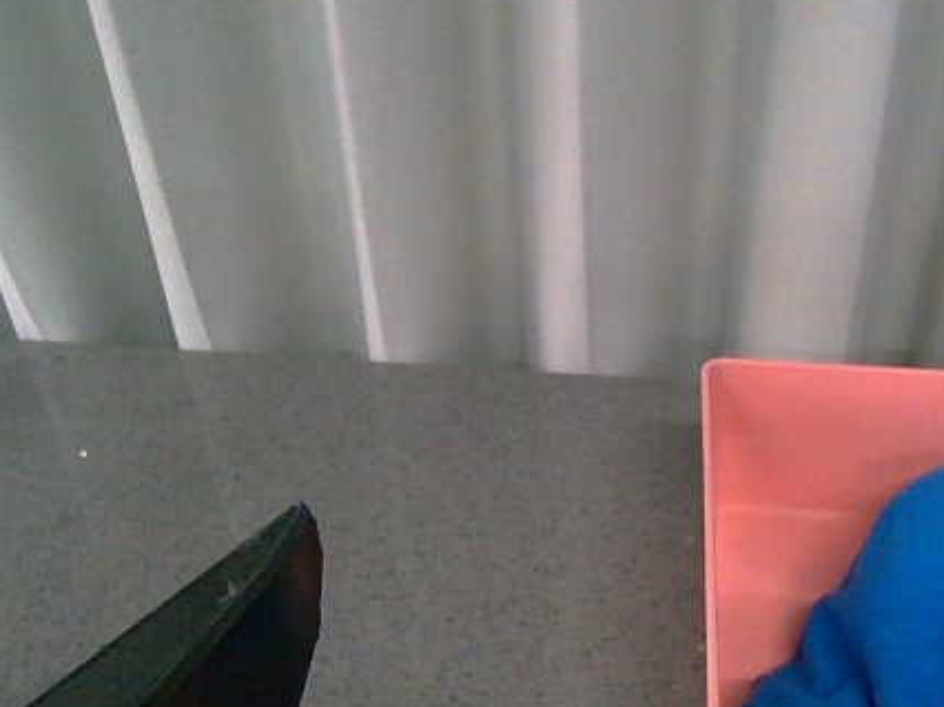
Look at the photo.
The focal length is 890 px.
### Does the towel at (x=900, y=668) lie on the left-hand or right-hand side of the gripper?
right

### Is the towel at (x=900, y=668) beyond where the jaws end up after a 0.4m advance along their pointing direction?
no

### how far is the towel at (x=900, y=668) off the gripper line vertically in the hand cam
0.242m down

